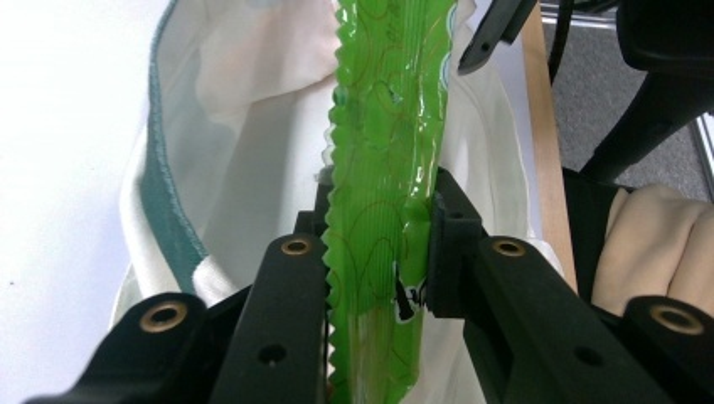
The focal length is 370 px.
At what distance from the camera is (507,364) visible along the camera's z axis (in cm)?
6.3

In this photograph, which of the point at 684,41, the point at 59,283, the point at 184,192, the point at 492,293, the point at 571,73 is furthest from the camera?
the point at 571,73

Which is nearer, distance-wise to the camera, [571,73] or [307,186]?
[307,186]

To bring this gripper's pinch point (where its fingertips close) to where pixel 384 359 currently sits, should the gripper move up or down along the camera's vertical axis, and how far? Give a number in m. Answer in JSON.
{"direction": "down", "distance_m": 0.043}

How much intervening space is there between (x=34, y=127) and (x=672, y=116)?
23.83 inches

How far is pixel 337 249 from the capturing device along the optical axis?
74mm

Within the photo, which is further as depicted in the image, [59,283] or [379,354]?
[59,283]

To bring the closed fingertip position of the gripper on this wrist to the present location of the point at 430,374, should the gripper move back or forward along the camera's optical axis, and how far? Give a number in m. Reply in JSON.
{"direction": "forward", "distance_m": 0.083}

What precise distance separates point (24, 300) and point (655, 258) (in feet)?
1.674

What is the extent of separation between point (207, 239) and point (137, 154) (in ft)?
0.237

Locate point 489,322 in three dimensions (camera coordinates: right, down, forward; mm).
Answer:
(26, 23, 71)

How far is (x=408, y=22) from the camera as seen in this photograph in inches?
3.19

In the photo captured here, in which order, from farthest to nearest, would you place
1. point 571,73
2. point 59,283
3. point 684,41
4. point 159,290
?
point 571,73, point 684,41, point 59,283, point 159,290

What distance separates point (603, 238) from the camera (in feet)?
1.204

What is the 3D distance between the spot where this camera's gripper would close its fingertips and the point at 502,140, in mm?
146

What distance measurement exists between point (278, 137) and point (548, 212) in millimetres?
221

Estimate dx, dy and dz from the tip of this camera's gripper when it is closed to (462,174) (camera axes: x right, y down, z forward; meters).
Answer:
(0.061, -0.013, 0.120)

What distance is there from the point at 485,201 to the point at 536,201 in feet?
0.295

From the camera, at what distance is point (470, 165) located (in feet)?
0.755

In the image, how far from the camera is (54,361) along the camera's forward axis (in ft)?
0.762

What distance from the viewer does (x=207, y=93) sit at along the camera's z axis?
245 mm

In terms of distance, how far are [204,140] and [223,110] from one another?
2.9cm

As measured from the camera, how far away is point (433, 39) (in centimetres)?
8.5

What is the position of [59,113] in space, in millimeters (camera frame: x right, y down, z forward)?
(-243, -73, 297)

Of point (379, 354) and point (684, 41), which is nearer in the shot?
point (379, 354)

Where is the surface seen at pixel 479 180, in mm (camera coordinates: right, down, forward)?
(76, -13, 228)

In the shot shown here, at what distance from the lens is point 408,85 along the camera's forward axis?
0.272 feet
